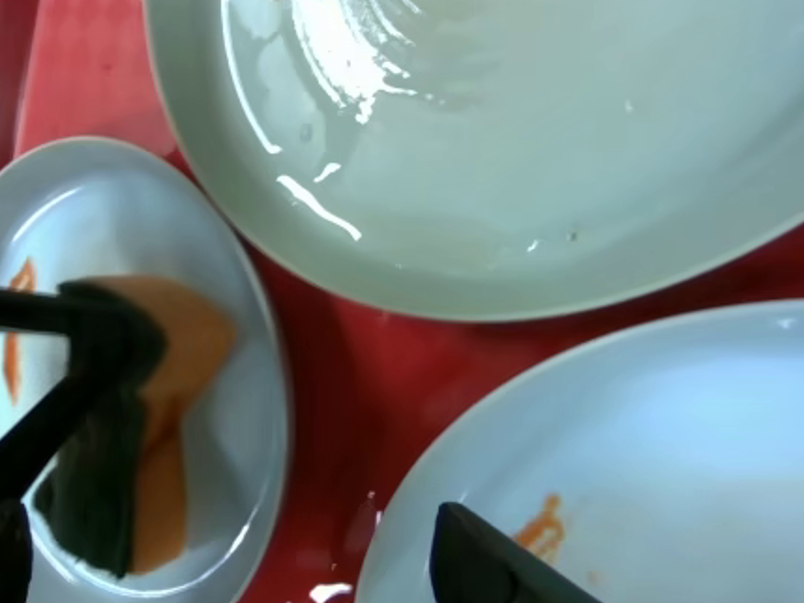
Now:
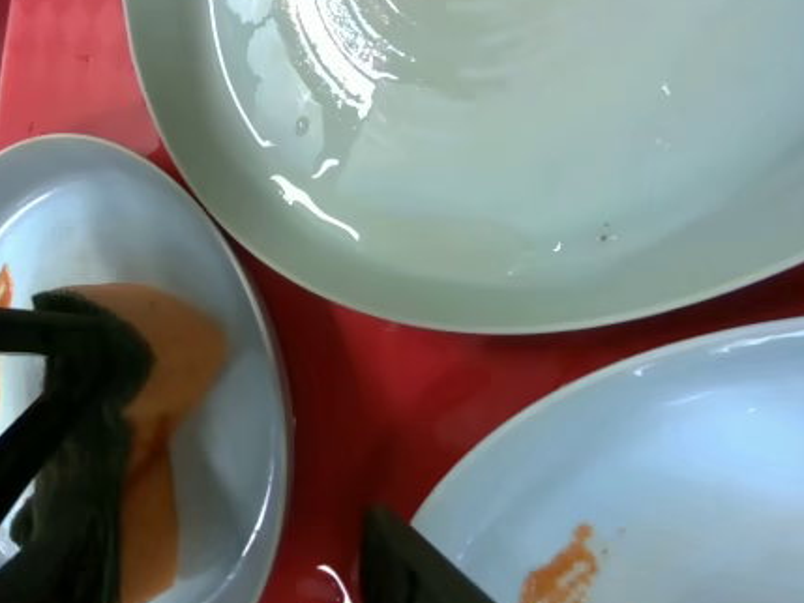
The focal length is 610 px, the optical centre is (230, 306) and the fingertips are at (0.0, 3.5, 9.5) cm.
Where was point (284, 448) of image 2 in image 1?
[285, 428]
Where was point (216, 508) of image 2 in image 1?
[221, 483]
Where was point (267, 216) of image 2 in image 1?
[274, 215]
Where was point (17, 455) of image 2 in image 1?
[47, 425]
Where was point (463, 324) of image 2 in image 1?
[448, 313]
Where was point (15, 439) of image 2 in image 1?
[47, 409]
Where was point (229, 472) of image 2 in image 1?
[234, 450]
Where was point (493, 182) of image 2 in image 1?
[477, 186]
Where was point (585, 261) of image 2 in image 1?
[557, 257]
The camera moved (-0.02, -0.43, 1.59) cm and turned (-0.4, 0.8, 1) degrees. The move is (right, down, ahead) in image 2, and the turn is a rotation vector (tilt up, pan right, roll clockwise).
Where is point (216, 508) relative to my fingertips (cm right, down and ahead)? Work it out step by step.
Same point in image 1: (221, 483)
Lens distortion: small
With the camera's turn undone = (221, 483) rotated by (0.4, -0.8, -1) degrees = (216, 479)
Shift in y = 479 - 508 = -29 px
Pixels from centre = 479 - 306 = 173 px
Depth = (focal length · move down - pixels from centre · move ahead) / shift = (610 · (-0.43) - 173 · 1.59) / (-29) = (-262.3 - 275.07) / (-29) = -537.37 / (-29) = 18.5 cm
Right of the camera = (x - centre x) · depth / focal length = (216 - 230) · 18.5 / 610 = -0.4 cm
Down from the camera = (y - centre y) · depth / focal length = (508 - 306) · 18.5 / 610 = 6.1 cm
Offset = (right, down, depth) - fingertips = (-0.4, 6.1, 18.5) - (0.0, 3.5, 9.5) = (-0.4, 2.6, 9.0) cm
Would the fingertips close on that exact spot? no
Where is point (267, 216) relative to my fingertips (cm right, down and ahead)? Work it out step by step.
Same point in image 1: (274, 215)
Lens distortion: small
With the camera's turn undone = (274, 215) rotated by (0.4, -0.8, -1) degrees = (264, 210)
Shift in y = 210 - 216 = -6 px, too small to triangulate
Depth ≈ 16.2 cm
Right of the camera = (x - centre x) · depth / focal length = (267 - 230) · 16.2 / 610 = 1.0 cm
Down from the camera = (y - centre y) · depth / focal length = (216 - 306) · 16.2 / 610 = -2.4 cm
Offset = (right, down, depth) - fingertips = (1.0, -2.4, 16.2) - (0.0, 3.5, 9.5) = (1.0, -5.9, 6.7) cm
Would the fingertips close on that exact spot? no
